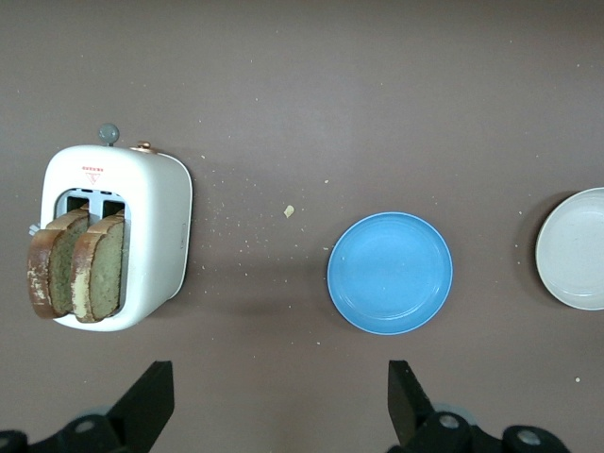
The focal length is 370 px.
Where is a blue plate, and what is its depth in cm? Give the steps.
Pixel: (391, 264)
Edge pixels: (327, 273), (452, 273)
Size in the image = 452 - 327 = 125 px
Real size ~ 19.7 cm
Distance = focal length * real size / size in the image = 370 * 19.7 / 125 = 58.3 cm
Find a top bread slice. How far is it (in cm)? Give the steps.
Pixel: (53, 243)
Edge pixels: (42, 317), (63, 215)
Size in the image = sqrt((63 - 42)**2 + (317 - 215)**2) = 104 px
Real size ~ 10.8 cm
Distance = focal length * real size / size in the image = 370 * 10.8 / 104 = 38.4 cm
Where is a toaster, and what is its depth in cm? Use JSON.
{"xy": [139, 181], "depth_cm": 41.7}
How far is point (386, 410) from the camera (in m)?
0.626
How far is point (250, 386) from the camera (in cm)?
61.8
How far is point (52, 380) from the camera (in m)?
0.612
